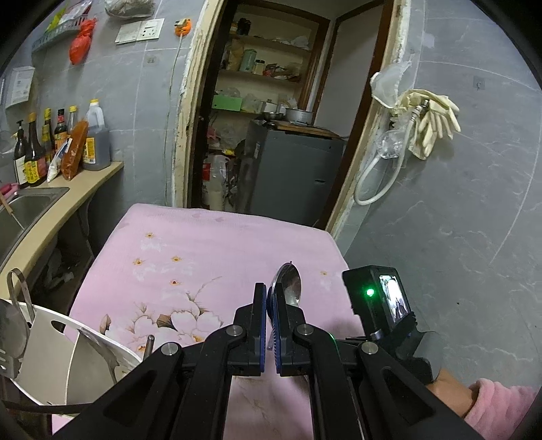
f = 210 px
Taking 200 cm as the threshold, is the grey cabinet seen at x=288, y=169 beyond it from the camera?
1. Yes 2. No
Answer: 2
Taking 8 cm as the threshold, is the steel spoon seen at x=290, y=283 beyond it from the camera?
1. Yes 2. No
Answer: 1
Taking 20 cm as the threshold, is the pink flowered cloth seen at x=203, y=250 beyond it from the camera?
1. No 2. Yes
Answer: 2
